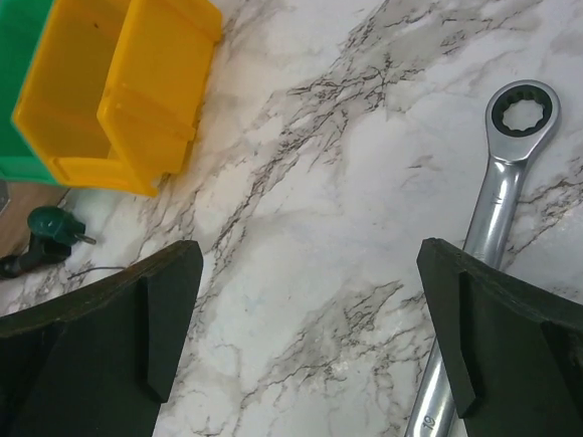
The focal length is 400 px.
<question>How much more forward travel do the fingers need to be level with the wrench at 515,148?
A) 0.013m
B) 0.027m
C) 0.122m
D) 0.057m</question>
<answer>D)</answer>
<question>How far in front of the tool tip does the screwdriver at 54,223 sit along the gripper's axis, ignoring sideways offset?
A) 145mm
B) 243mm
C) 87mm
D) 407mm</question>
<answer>A)</answer>
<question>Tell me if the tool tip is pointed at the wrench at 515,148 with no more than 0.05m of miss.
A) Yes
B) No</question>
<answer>B)</answer>
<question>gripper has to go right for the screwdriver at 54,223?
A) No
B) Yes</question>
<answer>A)</answer>
